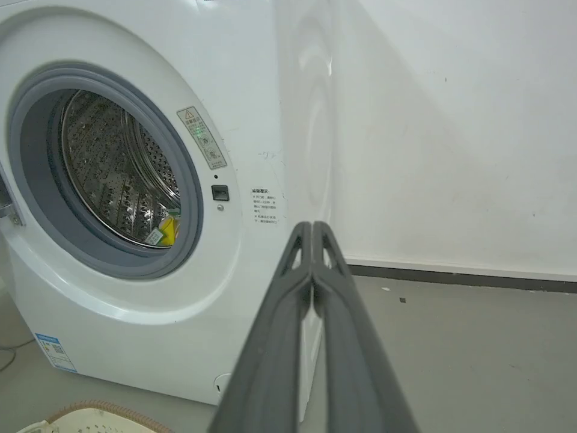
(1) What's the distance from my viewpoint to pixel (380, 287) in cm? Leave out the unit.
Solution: 92.8
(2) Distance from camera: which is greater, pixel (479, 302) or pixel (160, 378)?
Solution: pixel (479, 302)
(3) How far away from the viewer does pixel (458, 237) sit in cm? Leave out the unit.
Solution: 84.4
